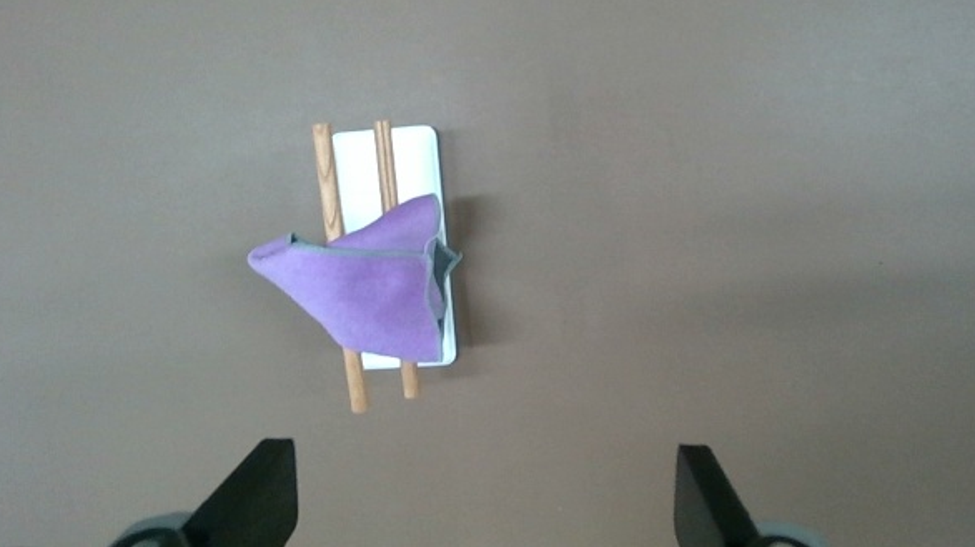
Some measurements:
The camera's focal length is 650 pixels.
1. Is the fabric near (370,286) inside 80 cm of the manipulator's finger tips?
Yep.
